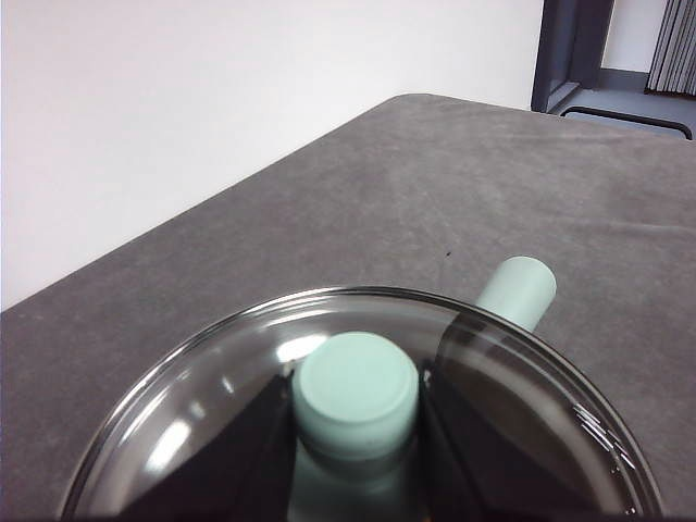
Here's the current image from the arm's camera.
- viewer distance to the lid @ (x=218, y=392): 17.6 cm
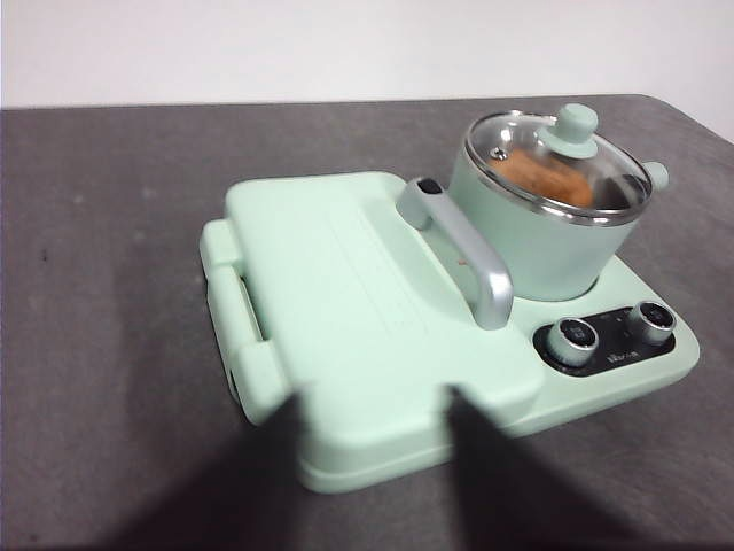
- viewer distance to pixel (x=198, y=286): 45.4 cm
